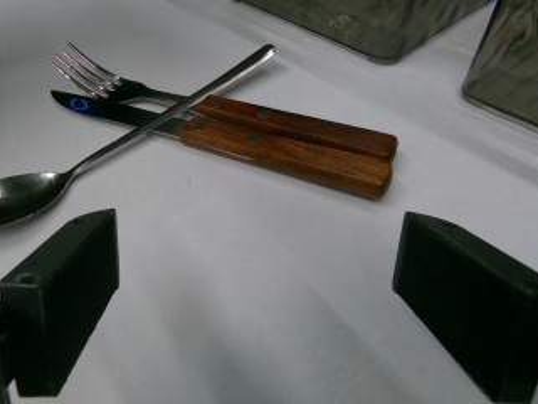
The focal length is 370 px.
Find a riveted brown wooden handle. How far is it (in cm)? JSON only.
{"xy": [308, 130], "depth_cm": 16.4}
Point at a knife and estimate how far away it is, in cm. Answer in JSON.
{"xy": [355, 172], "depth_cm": 14.7}
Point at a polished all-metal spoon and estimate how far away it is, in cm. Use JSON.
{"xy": [10, 197], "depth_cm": 16.7}
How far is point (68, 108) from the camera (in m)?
0.218
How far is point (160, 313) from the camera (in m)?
0.130
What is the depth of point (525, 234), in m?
0.130
